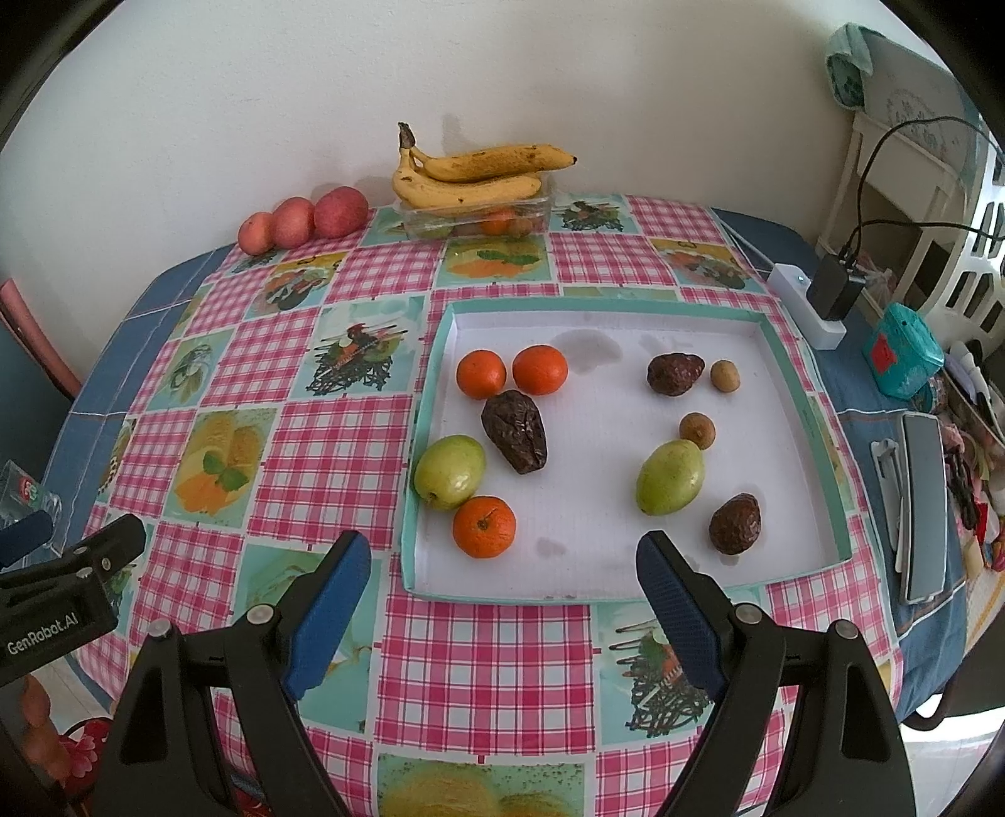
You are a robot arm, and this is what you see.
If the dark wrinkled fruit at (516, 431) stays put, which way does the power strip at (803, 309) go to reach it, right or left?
Left

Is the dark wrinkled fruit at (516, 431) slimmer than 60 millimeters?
Yes

